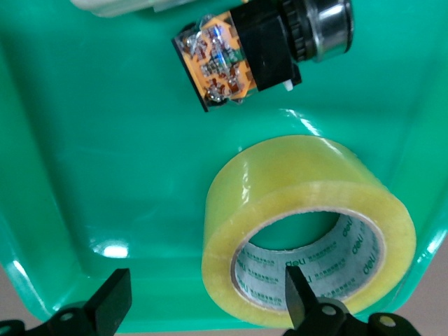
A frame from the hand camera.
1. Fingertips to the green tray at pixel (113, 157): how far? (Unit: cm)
~8.9 centimeters
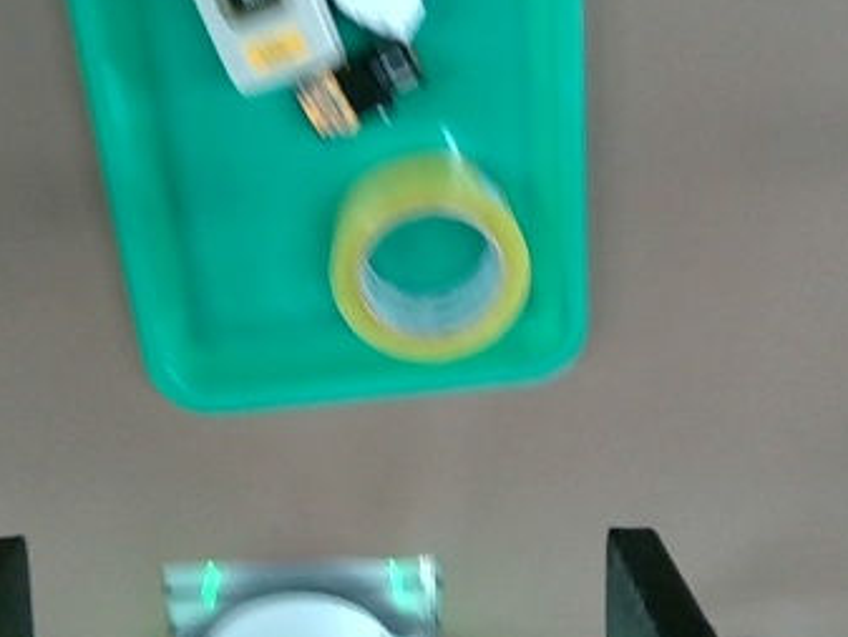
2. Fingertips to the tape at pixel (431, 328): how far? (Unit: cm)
~40.6 centimeters
